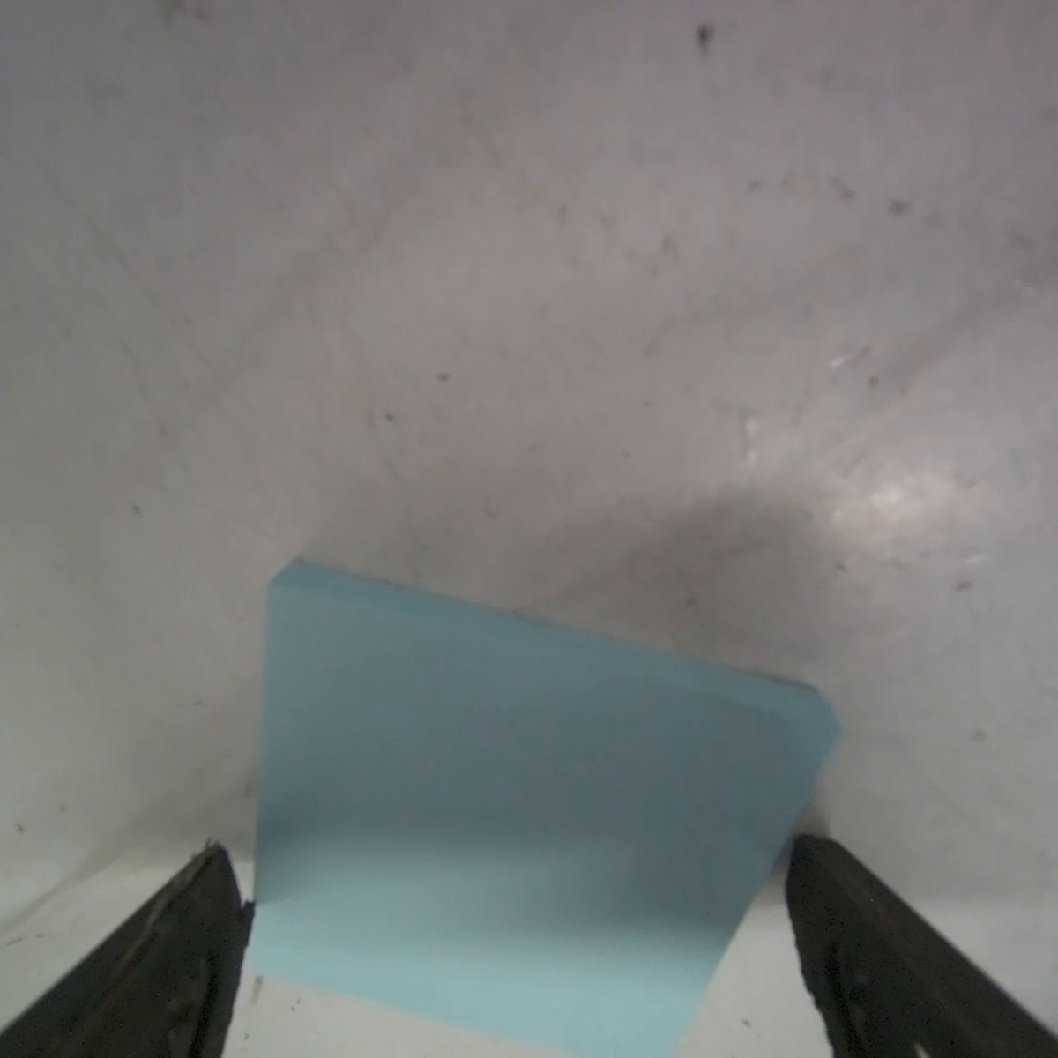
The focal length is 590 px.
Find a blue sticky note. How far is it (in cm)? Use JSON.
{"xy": [535, 795], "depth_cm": 8.7}
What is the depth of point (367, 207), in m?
0.061
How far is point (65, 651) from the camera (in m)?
0.086
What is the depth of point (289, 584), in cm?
7.6
